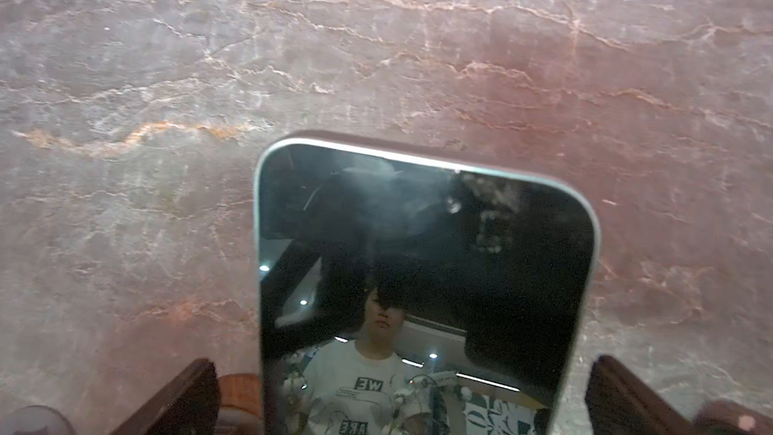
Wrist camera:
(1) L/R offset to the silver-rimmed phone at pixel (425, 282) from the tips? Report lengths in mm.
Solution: 7 millimeters to the right.
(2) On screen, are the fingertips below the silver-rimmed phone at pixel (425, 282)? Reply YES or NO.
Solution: YES.
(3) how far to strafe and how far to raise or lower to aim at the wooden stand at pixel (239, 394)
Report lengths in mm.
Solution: 76 millimeters to the left; 94 millimeters down.
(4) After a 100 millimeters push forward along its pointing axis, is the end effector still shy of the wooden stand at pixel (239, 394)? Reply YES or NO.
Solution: NO.
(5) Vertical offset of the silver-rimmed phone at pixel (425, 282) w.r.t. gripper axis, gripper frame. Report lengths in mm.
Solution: 31 millimeters up.
